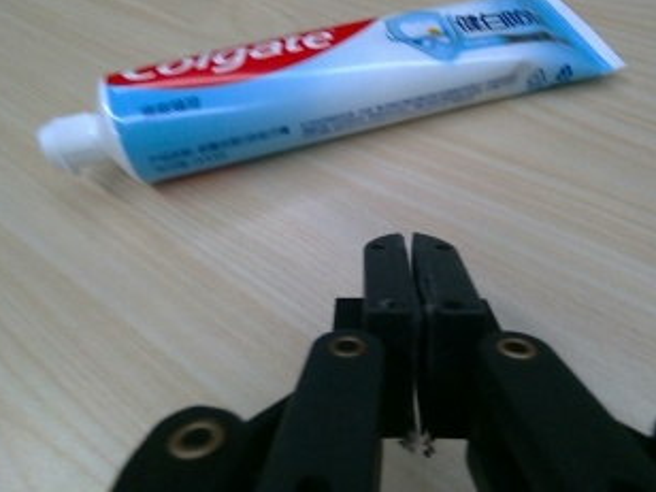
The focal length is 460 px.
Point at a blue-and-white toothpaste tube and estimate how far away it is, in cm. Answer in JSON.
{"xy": [220, 107], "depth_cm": 14.8}
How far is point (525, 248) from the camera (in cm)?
14.5
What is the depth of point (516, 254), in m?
0.144
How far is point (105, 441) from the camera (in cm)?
12.1
